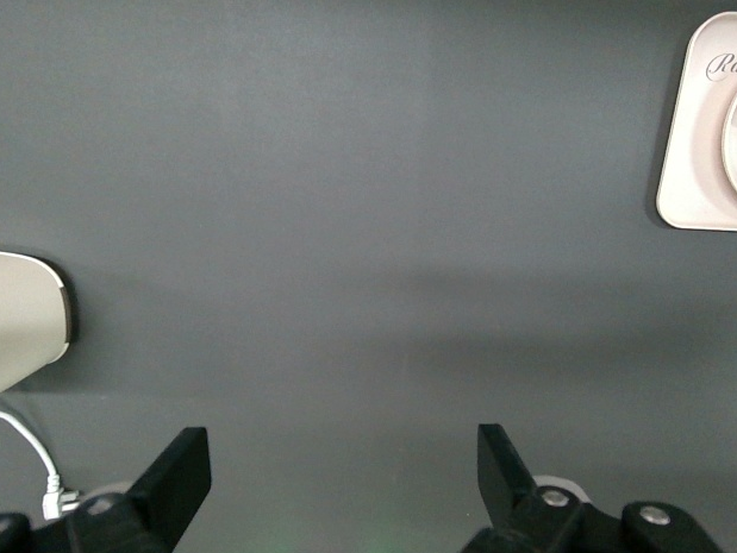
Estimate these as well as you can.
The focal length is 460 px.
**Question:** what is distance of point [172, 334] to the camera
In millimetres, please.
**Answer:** Approximately 565 mm

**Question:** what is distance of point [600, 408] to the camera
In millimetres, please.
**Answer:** Approximately 585 mm

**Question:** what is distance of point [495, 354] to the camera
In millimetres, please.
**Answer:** Approximately 568 mm

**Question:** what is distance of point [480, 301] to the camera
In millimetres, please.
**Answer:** Approximately 551 mm

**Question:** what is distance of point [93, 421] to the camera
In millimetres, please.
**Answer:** Approximately 596 mm

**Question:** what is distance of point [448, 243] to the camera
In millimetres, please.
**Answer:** Approximately 534 mm

